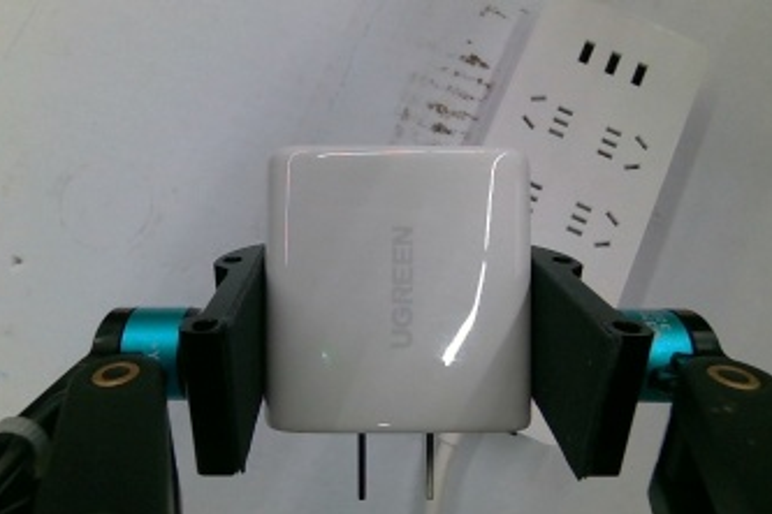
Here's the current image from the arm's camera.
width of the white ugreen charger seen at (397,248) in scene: 4.1 cm
